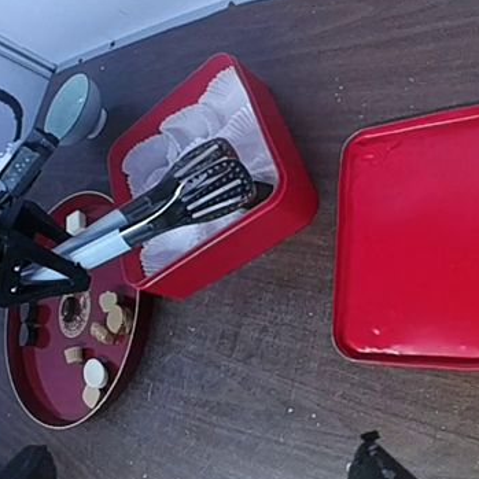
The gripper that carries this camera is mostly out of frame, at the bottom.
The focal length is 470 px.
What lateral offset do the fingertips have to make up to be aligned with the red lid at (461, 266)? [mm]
right: 184 millimeters
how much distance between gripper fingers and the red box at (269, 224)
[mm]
about 288 millimeters
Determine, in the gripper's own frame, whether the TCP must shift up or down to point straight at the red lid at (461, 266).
down
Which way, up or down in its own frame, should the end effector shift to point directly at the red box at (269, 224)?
down
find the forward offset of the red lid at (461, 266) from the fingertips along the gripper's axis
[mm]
about 186 millimeters
